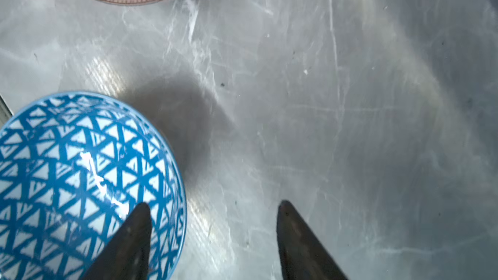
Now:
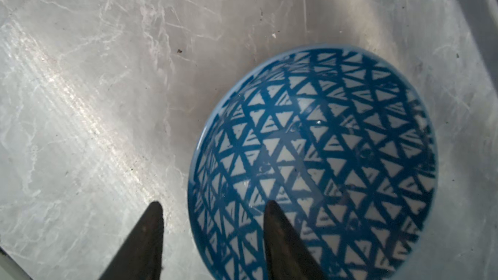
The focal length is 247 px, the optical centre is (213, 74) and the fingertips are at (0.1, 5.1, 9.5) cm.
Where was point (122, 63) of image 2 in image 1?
[178, 94]
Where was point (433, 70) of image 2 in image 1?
[487, 107]
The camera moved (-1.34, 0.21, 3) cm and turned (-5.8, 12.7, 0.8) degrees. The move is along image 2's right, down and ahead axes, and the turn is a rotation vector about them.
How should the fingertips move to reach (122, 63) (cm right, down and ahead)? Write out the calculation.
Match in image 1: (178, 94)
Lens distortion: small
With the camera's turn undone = (178, 94) rotated by (5.8, -12.7, -0.8) degrees = (120, 70)
Shift in y = 70 - 63 = 7 px, too small to triangulate
Depth: about 14.6 cm
Right of the camera = (x - centre x) * depth / focal length = (122 - 213) * 14.6 / 247 = -5.4 cm
Down from the camera = (y - centre y) * depth / focal length = (63 - 74) * 14.6 / 247 = -0.7 cm
From the fingertips = (right, down, depth) - fingertips = (-5.4, -0.7, 14.6) - (0.1, 5.1, 9.5) = (-5.5, -5.8, 5.1) cm
Is that point where the fingertips would close? no
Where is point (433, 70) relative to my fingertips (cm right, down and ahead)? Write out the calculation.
Match in image 1: (487, 107)
Lens distortion: small
With the camera's turn undone = (487, 107) rotated by (5.8, -12.7, -0.8) degrees = (387, 75)
Shift in x = 387 - 433 = -46 px
Pixels from centre = 387 - 213 = 174 px
Depth = (focal length * move right - pixels from centre * move ahead) / shift = (247 * (-1.34) - 174 * 3) / (-46) = (-330.98 - 522) / (-46) = -852.98 / (-46) = 18.5 cm
Right of the camera = (x - centre x) * depth / focal length = (433 - 213) * 18.5 / 247 = 16.5 cm
Down from the camera = (y - centre y) * depth / focal length = (70 - 74) * 18.5 / 247 = -0.3 cm
From the fingertips = (right, down, depth) - fingertips = (16.5, -0.3, 18.5) - (0.1, 5.1, 9.5) = (16.4, -5.4, 9.0) cm
Is that point where the fingertips would close? no
